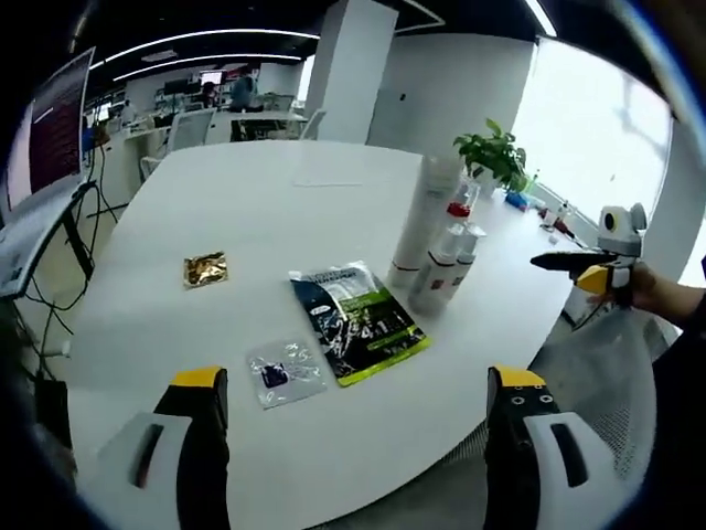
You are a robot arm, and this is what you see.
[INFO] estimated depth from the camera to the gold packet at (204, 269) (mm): 273
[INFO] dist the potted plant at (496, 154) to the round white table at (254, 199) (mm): 953
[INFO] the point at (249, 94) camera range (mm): 2629
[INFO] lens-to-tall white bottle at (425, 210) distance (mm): 254
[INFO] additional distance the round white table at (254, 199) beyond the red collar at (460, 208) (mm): 176
